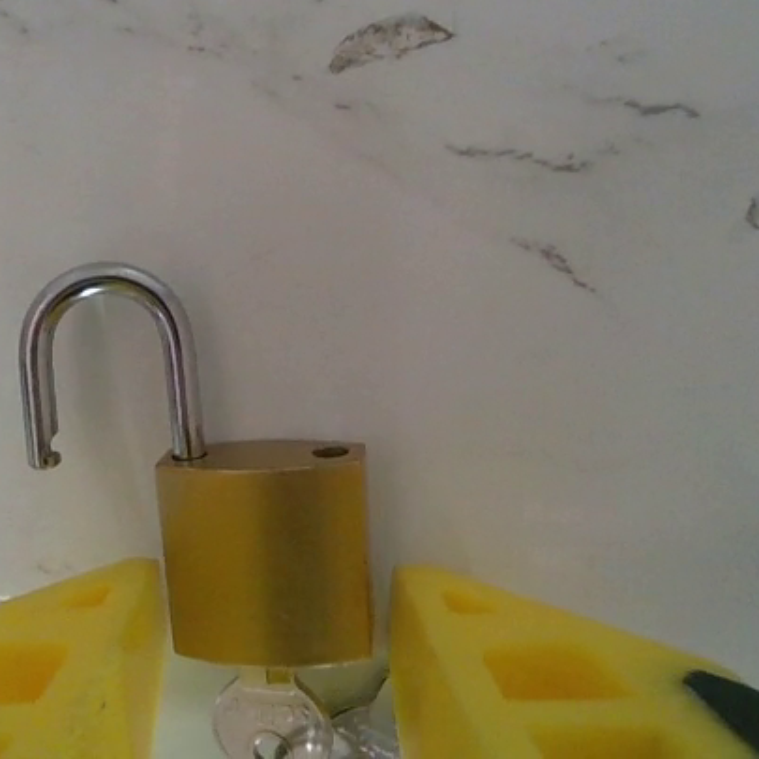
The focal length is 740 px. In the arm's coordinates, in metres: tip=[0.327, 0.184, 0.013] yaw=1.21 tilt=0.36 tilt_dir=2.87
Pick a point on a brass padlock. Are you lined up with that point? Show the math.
Brass padlock: at (267, 544)
Spot straight below the gripper: (276, 600)
Error right in the picture ≈ -0.001 m
Error up in the picture ≈ 0.010 m
Picture right, in the arm's axes = (cos(yaw), sin(yaw)) = (cos(1.21), sin(1.21)) = (0.353, 0.936)
Picture up, in the arm's axes = (-sin(yaw), cos(yaw)) = (-0.936, 0.353)
Move = error right * picture right + error up * picture up = -0.001 * (0.353, 0.936) + 0.010 * (-0.936, 0.353) = (-0.010, 0.003) m
Goal = tip + move = (0.327, 0.184) + (-0.010, 0.003) = (0.317, 0.187) m
Distance to move = sqrt((-0.010)^2 + 0.003^2) = 0.010 m
Lined up (within 0.02 m)? 0.010 < 0.02, so yes
